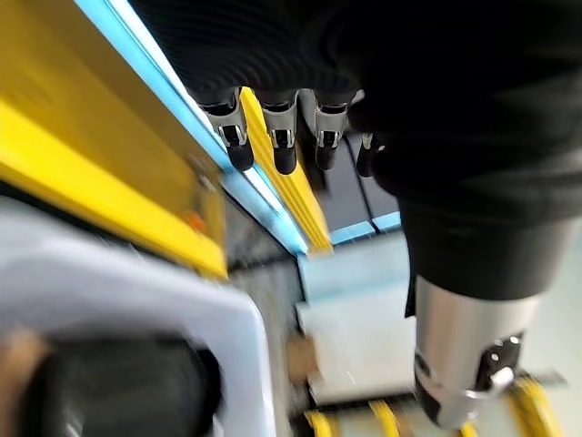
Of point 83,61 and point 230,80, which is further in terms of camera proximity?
point 83,61

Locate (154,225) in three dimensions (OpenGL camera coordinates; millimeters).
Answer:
(-315, 21, -630)

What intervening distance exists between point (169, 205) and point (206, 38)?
2.260 ft

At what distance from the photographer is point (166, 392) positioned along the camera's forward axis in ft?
1.03

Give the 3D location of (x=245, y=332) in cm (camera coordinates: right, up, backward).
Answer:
(-7.7, -14.3, -41.8)

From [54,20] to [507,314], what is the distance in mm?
771

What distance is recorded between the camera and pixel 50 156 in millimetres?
451

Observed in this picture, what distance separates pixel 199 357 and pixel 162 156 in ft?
1.76

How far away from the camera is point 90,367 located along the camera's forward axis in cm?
25.3

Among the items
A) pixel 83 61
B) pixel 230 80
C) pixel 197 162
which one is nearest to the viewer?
pixel 230 80

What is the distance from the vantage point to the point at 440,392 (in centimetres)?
8.4

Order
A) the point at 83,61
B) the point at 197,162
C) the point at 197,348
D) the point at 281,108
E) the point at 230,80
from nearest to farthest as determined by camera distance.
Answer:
the point at 230,80
the point at 281,108
the point at 197,348
the point at 83,61
the point at 197,162

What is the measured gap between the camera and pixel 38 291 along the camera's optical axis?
0.614 ft

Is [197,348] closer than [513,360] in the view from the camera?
No

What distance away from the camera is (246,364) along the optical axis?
0.41m

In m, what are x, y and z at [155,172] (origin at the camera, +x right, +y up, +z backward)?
(-0.335, 0.147, -0.678)

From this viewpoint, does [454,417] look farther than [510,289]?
Yes

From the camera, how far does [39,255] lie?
16.8 cm

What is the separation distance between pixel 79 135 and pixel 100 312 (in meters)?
0.42

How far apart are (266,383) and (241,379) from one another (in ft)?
0.12

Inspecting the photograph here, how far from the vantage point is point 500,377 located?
7.3 centimetres

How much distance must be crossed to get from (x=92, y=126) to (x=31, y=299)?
474mm

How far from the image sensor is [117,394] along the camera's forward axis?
26.8cm
